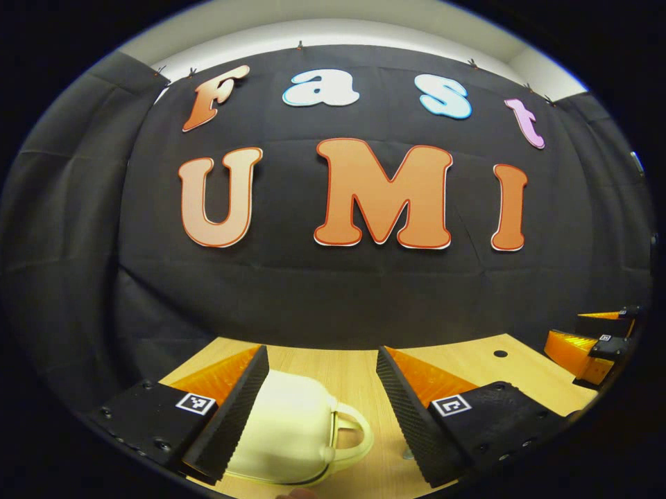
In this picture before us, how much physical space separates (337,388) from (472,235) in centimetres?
55.6

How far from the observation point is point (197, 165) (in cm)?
50.6

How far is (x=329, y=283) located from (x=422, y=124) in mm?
549

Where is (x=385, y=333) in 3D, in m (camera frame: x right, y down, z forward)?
(0.152, 0.270, 0.581)

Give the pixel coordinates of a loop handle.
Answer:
[352,433]

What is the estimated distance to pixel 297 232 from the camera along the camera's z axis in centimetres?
52.3

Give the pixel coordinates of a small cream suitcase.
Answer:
[291, 430]

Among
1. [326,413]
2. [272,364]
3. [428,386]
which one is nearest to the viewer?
[428,386]

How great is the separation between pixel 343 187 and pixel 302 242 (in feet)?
0.586

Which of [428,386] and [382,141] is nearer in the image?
[428,386]

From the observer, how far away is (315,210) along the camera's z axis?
1.690ft

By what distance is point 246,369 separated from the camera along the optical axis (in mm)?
100

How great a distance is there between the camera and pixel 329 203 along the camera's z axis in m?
0.510

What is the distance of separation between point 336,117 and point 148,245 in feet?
2.352

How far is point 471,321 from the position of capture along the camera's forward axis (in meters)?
0.571

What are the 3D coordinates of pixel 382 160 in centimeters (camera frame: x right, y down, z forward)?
(12.2, -24.6, 49.2)

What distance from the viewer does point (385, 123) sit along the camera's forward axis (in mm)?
479

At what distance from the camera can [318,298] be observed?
561mm

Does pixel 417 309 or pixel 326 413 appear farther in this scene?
pixel 417 309
